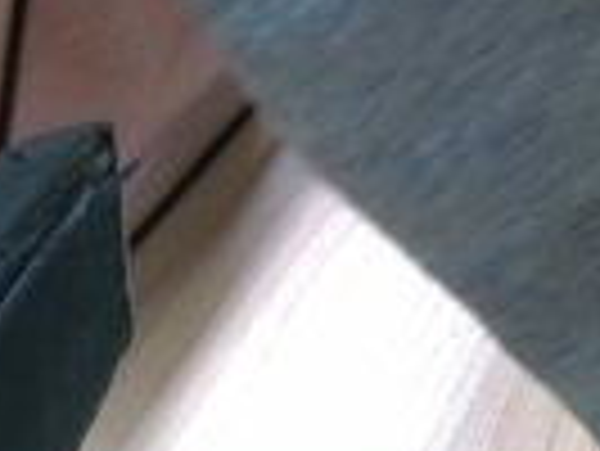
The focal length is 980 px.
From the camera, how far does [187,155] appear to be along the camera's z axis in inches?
11.48

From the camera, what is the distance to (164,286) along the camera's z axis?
271 millimetres

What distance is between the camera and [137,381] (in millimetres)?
257

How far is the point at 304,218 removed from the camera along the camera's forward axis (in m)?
0.282

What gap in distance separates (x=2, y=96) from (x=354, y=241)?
0.116 metres

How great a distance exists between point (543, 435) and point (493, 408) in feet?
0.046

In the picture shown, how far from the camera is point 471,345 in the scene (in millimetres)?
262

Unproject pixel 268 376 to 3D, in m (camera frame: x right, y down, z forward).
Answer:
(-0.007, 0.038, 0.257)

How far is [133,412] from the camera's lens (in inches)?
9.94

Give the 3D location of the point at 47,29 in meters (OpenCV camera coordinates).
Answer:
(-0.052, -0.041, 0.203)

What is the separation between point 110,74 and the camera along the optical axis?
233mm

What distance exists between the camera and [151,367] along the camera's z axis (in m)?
0.259

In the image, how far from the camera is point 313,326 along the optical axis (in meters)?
0.265

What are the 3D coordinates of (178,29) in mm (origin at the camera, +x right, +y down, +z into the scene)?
(-30, -50, 246)
